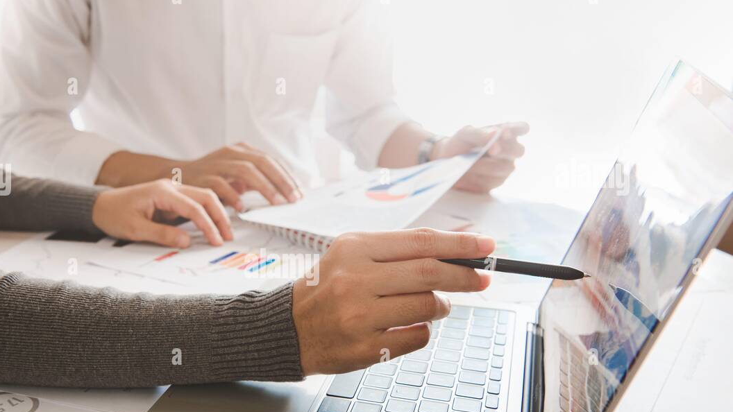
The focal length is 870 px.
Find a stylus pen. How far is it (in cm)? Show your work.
Location: (521, 267)
Edge pixels: (440, 260), (588, 275)
Size in the image = sqrt((588 - 440)**2 + (275 - 260)**2) = 149 px
Actual size ~ 8.3 cm
Depth = focal length * actual size / size in the image = 870 * 8.3 / 149 = 48.5 cm
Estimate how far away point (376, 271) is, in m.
0.492
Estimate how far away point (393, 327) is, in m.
0.505
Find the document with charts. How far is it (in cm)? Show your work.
Location: (366, 201)
Edge pixels: (243, 219), (499, 134)
Size in the image = sqrt((499 - 243)**2 + (219 - 134)**2) = 270 px
Actual size ~ 25.5 cm
Depth = focal length * actual size / size in the image = 870 * 25.5 / 270 = 82.2 cm
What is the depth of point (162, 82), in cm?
110.8
